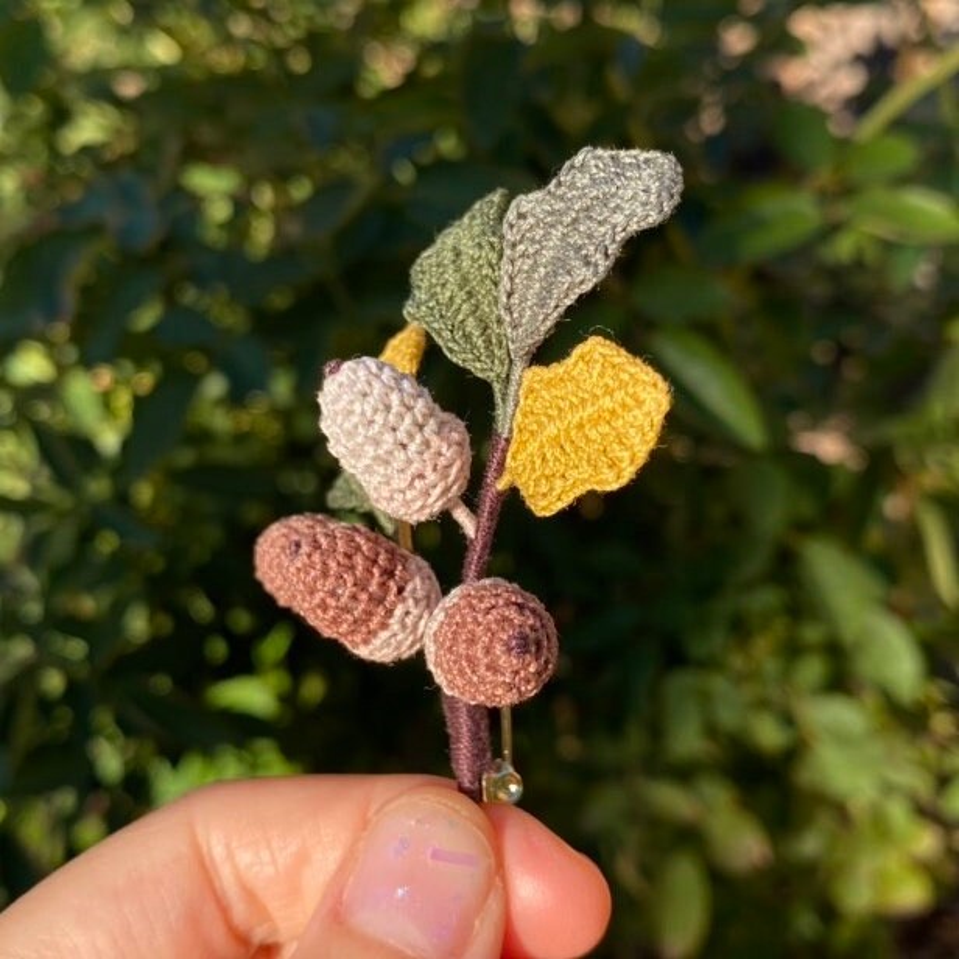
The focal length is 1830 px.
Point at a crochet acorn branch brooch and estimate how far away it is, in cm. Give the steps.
Location: (433, 452)
Endpoints: (456, 779), (587, 148)
Apparent size = sqrt((587 - 456)**2 + (779 - 148)**2) = 644 px
Actual size ~ 5.9 cm
Distance from the camera = focal length * actual size / apparent size = 1830 * 5.9 / 644 = 16.8 cm
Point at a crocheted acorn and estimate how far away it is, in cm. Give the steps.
Location: (349, 584)
Endpoints: (260, 536), (425, 626)
Apparent size = sqrt((425 - 260)**2 + (626 - 536)**2) = 188 px
Actual size ~ 1.8 cm
Distance from the camera = focal length * actual size / apparent size = 1830 * 1.8 / 188 = 17.5 cm
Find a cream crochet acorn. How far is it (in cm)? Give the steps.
Location: (394, 439)
Endpoints: (332, 365), (450, 506)
Apparent size = sqrt((450 - 332)**2 + (506 - 365)**2) = 184 px
Actual size ~ 1.7 cm
Distance from the camera = focal length * actual size / apparent size = 1830 * 1.7 / 184 = 16.9 cm
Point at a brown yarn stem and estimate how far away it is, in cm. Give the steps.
Location: (474, 567)
Endpoints: (464, 791), (495, 433)
Apparent size = sqrt((495 - 464)**2 + (791 - 433)**2) = 359 px
Actual size ~ 3.6 cm
Distance from the camera = focal length * actual size / apparent size = 1830 * 3.6 / 359 = 18.4 cm
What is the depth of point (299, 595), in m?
0.170
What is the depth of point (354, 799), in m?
0.216
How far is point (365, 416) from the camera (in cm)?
16.5
